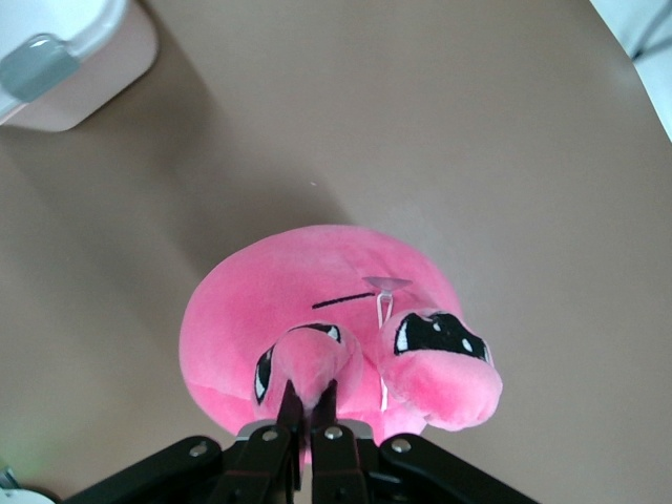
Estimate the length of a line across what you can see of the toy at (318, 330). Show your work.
True span ≈ 21.2 cm
Edges: (182, 321), (484, 342)
Span in pixels = √((484 - 182)² + (342 - 321)²) = 303 px
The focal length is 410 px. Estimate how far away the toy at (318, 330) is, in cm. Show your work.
Depth = focal length · true span / span in pixels = 410 · 21.2 / 303 = 28.7 cm
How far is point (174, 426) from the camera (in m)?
0.544
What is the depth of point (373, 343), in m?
0.264
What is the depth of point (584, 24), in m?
0.479
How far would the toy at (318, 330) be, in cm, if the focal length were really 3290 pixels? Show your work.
Depth = focal length · true span / span in pixels = 3290 · 21.2 / 303 = 230.2 cm
